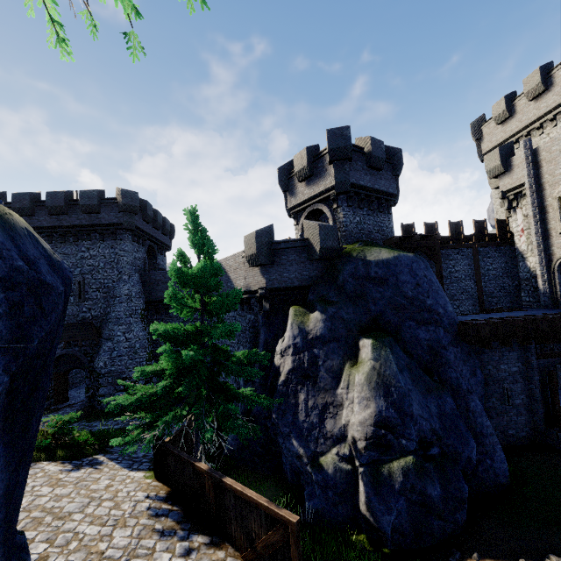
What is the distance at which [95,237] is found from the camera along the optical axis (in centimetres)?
2314

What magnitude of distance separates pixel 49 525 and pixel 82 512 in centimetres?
72

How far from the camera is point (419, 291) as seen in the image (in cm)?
1363

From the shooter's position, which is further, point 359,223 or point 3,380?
point 359,223

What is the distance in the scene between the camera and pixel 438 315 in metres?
13.3

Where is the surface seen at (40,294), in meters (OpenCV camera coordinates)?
(-1.69, 0.10, 1.97)

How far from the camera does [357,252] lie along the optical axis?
51.1ft

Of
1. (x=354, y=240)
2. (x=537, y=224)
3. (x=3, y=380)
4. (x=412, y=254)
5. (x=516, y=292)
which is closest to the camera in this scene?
(x=3, y=380)

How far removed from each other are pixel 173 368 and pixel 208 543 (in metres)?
4.82

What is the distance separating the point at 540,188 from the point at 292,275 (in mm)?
17516

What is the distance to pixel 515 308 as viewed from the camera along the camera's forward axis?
696 inches

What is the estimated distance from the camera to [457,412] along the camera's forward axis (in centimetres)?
1090

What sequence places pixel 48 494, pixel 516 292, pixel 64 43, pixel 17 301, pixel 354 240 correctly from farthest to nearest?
pixel 516 292 > pixel 354 240 > pixel 48 494 > pixel 64 43 > pixel 17 301

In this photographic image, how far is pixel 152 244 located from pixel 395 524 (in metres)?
28.1

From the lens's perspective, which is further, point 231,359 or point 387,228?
point 387,228

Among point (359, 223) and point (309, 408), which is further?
point (359, 223)

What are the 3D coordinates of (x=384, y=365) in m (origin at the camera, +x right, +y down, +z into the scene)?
(4.02, 3.28, 10.87)

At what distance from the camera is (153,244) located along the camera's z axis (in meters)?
28.9

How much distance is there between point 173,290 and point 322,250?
7.57 m

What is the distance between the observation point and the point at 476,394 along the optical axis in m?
12.0

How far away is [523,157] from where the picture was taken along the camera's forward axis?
18.7m

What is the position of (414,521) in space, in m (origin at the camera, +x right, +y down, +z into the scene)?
(4.14, 7.48, 8.69)

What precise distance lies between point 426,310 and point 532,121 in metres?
21.0
